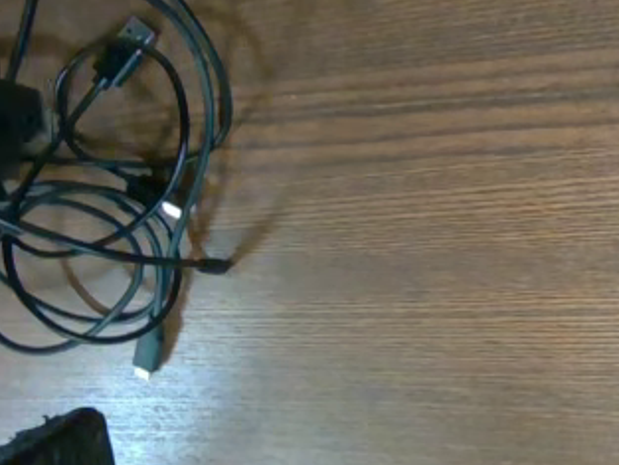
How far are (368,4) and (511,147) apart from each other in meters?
0.080

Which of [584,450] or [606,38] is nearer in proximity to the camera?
[606,38]

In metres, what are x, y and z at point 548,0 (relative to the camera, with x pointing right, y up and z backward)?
(0.088, 0.085, -0.223)

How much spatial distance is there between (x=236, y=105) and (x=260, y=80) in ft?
0.055

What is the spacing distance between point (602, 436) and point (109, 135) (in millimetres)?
263

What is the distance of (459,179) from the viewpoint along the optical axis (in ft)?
0.835

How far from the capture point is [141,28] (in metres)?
0.300

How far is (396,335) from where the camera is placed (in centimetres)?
28.5

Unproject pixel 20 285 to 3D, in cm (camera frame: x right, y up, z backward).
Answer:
(-15.0, -2.8, -37.3)

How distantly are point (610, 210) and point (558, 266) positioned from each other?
0.030 meters

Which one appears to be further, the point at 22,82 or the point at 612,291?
the point at 22,82

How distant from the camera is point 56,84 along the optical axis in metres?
0.329

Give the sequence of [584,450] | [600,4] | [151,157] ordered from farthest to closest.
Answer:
[151,157] > [584,450] > [600,4]

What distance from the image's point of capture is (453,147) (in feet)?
0.827

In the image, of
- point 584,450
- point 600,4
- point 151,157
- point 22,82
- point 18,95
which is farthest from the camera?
point 22,82

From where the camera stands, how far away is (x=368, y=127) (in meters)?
0.266

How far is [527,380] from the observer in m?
0.263

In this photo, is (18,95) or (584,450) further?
(584,450)

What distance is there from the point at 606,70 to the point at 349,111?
10.4 centimetres

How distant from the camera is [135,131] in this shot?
319 millimetres

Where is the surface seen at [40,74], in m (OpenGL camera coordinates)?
(-0.127, 0.077, -0.335)

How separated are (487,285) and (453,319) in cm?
2.2

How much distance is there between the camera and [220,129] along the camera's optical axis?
298mm
